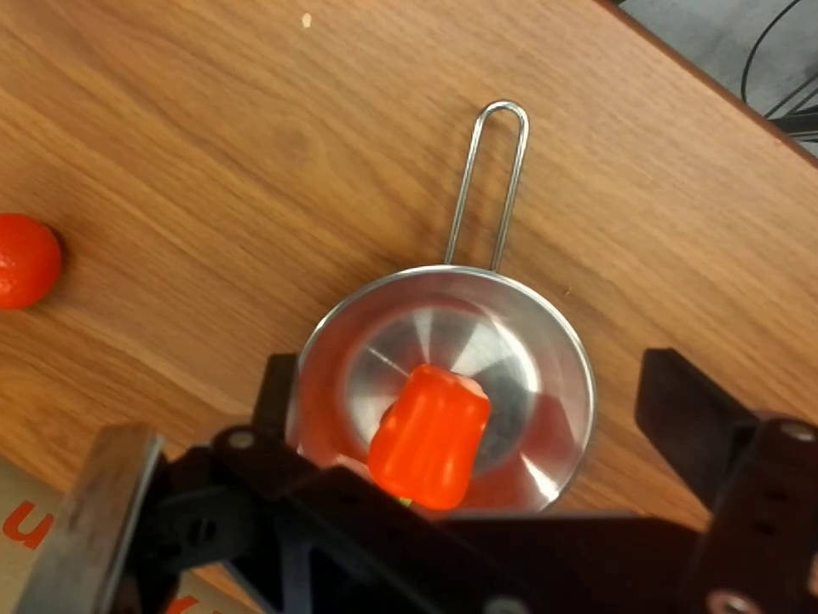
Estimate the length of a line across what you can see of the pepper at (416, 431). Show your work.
Real size: about 4.1 cm
Endpoints: (381, 419), (475, 453)
Apparent size = sqrt((475 - 381)^2 + (453 - 419)^2) = 100 px
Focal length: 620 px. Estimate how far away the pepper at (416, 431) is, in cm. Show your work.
Distance = focal length * real size / apparent size = 620 * 4.1 / 100 = 25.4 cm
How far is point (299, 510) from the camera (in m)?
0.089
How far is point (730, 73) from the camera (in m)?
0.925
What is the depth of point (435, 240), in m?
0.285
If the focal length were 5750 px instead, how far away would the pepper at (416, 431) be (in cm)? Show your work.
Distance = focal length * real size / apparent size = 5750 * 4.1 / 100 = 235.7 cm
